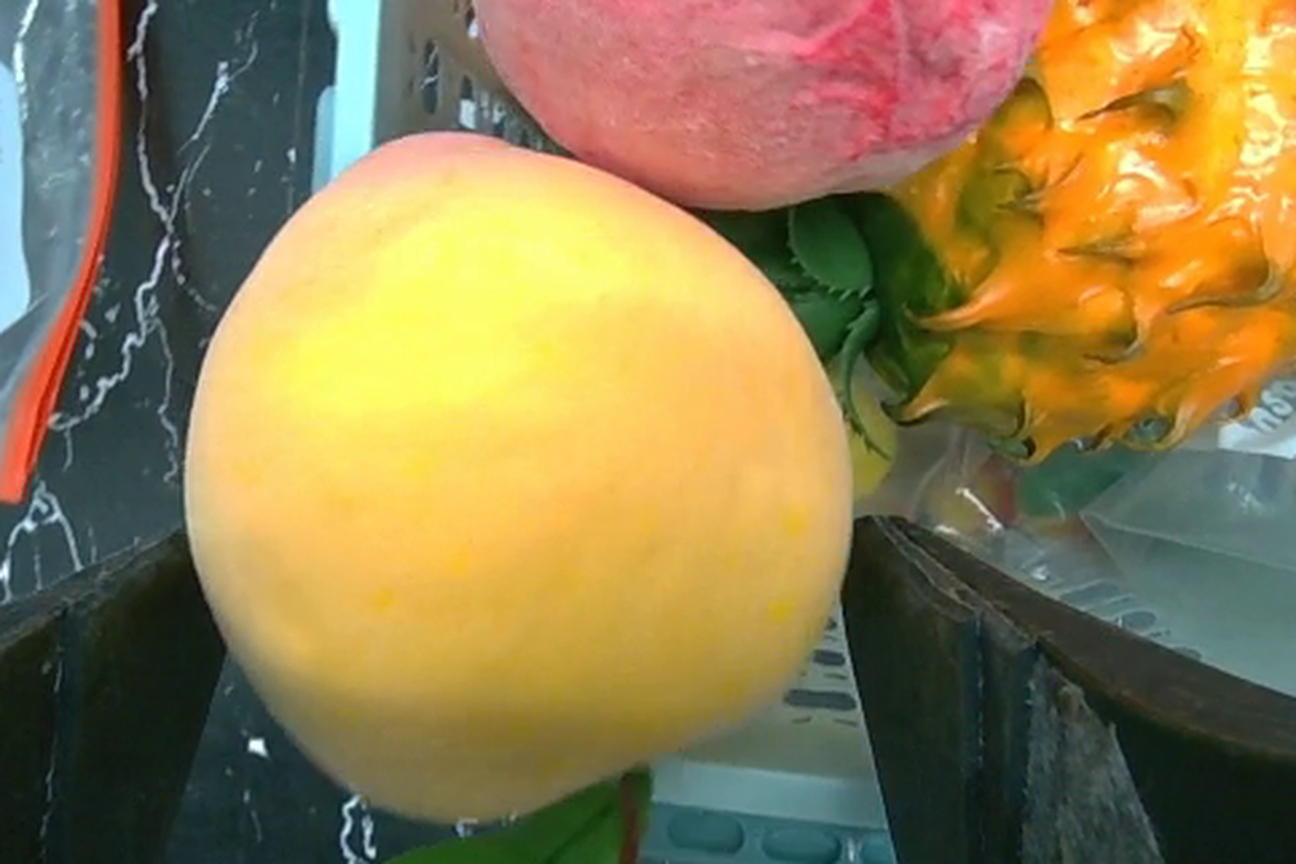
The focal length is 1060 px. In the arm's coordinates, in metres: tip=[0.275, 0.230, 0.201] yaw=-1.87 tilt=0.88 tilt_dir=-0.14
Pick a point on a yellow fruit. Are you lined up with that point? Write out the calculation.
Yellow fruit: pixel (519, 395)
Going straight down, the gripper lands at: (540, 536)
Gap right in the image ≈ 0.009 m
Gap up in the image ≈ 0.019 m
Image right, in the arm's axes = (cos(yaw), sin(yaw)) = (cos(-1.87), sin(-1.87)) = (-0.295, -0.956)
Image up, in the arm's axes = (-sin(yaw), cos(yaw)) = (0.956, -0.295)
Move = gap right · image right + gap up · image up = 0.009 · (-0.295, -0.956) + 0.019 · (0.956, -0.295) = (0.016, -0.014) m
New position = tip + move = (0.275, 0.230) + (0.016, -0.014) = (0.291, 0.216) m
Length of the move = √(0.016² + (-0.014)²) = 0.021 m
Lined up (within 0.02 m)? 0.021 ≥ 0.02, so no
